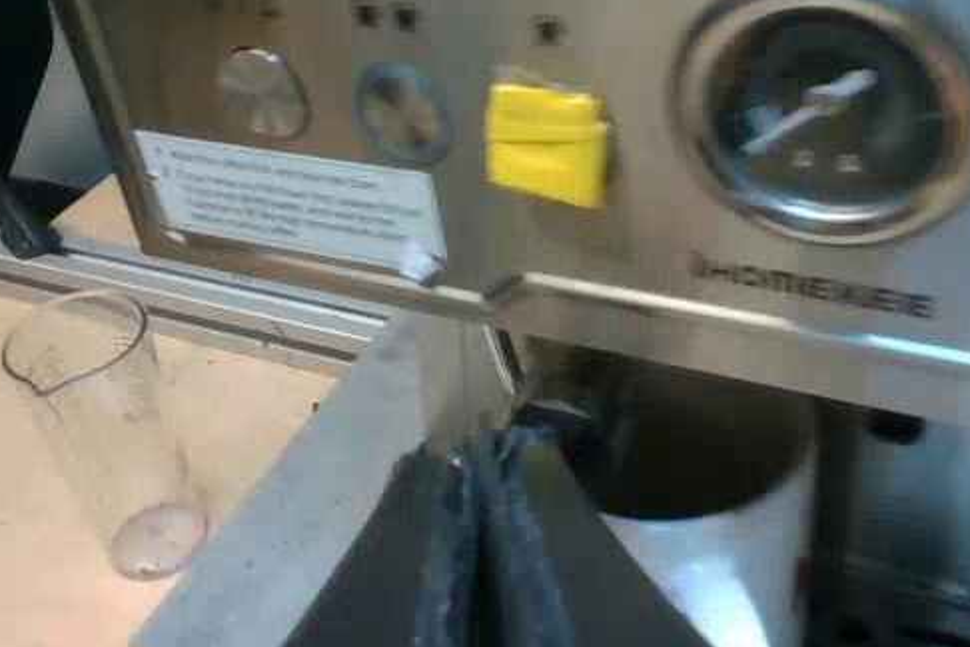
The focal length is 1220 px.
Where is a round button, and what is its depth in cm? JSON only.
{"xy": [258, 82], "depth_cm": 22.8}
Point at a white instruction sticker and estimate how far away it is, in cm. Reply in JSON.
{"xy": [320, 206], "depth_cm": 23.9}
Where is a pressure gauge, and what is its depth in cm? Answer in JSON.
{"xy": [831, 106], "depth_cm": 18.9}
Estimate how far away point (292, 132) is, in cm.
23.2
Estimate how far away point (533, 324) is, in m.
0.235
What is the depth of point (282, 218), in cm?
24.5
